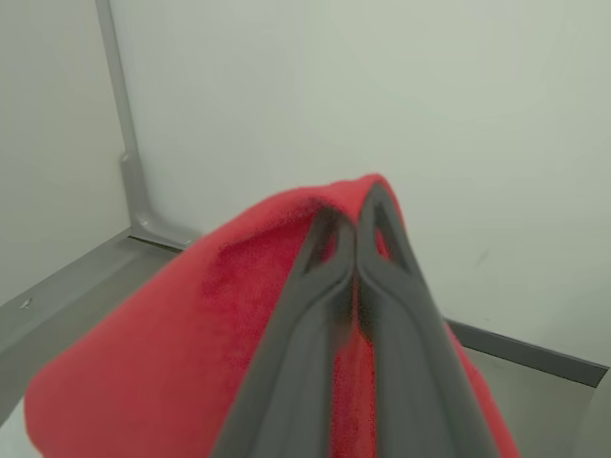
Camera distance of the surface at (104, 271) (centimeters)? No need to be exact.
109cm
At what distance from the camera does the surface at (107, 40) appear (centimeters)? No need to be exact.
99cm
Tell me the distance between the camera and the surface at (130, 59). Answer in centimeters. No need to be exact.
98cm
